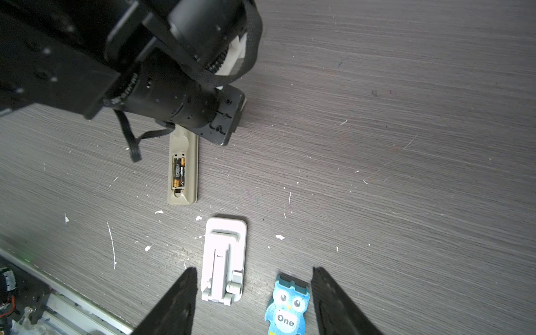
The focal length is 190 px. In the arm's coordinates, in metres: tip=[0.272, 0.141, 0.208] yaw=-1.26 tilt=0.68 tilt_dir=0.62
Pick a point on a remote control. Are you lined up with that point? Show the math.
Remote control: pixel (183, 191)
Going straight down, the gripper lands at: (285, 228)
Gap right in the image: about -0.159 m
Gap up in the image: about 0.053 m
Image right, in the arm's axes = (cos(yaw), sin(yaw)) = (cos(-1.26), sin(-1.26)) = (0.306, -0.952)
Image up, in the arm's axes = (-sin(yaw), cos(yaw)) = (0.952, 0.306)
Move = gap right * image right + gap up * image up = -0.159 * (0.306, -0.952) + 0.053 * (0.952, 0.306) = (0.002, 0.168) m
Target = tip + move = (0.272, 0.141) + (0.002, 0.168) = (0.274, 0.309) m
Distance to move = sqrt(0.002^2 + 0.168^2) = 0.168 m
Lined up (within 0.02 m)? 0.168 >= 0.02, so no
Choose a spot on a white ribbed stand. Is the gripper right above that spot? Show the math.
White ribbed stand: pixel (225, 258)
Going straight down, the gripper lands at: (285, 228)
Gap right in the image: about -0.086 m
Gap up in the image: about -0.039 m
Image right, in the arm's axes = (cos(yaw), sin(yaw)) = (cos(-1.26), sin(-1.26)) = (0.306, -0.952)
Image up, in the arm's axes = (-sin(yaw), cos(yaw)) = (0.952, 0.306)
Move = gap right * image right + gap up * image up = -0.086 * (0.306, -0.952) + (-0.039) * (0.952, 0.306) = (-0.063, 0.070) m
Target = tip + move = (0.272, 0.141) + (-0.063, 0.070) = (0.209, 0.211) m
Distance to move = sqrt((-0.063)^2 + 0.070^2) = 0.094 m
Lined up (within 0.02 m)? 0.094 >= 0.02, so no
